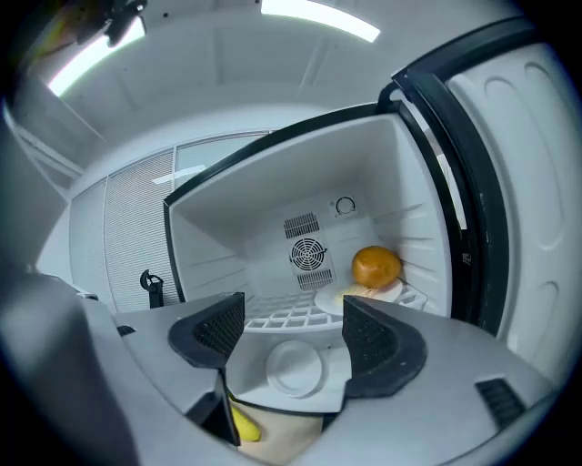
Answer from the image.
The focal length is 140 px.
I'd like the distance from the camera to the orange at (376, 265). Measure in centimetres. Number only.
18.4
If I drew a straight line from the orange at (376, 265) to the surface at (201, 232), how long would it be in centimetres? Number only.
32.0
The surface at (262, 303) to the white plate at (328, 298), how far in centimetres? Number only.
16.9
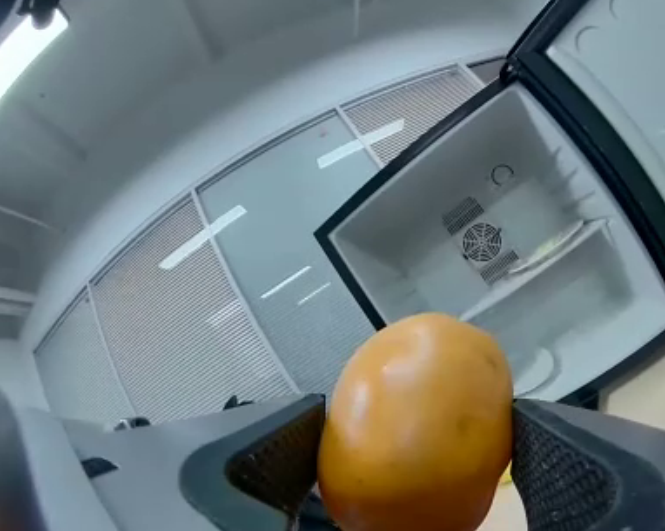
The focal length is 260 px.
I'd like the distance from the camera to the surface at (373, 131). Measure in centimetres. Number only.
165.0
If I drew a straight line from the surface at (408, 134) to the roundish orange fruit at (418, 436), how long would it be in centimetres? Number only.
185.9
The surface at (373, 131) to the surface at (340, 152), how far in centimetres? Number only.
27.6
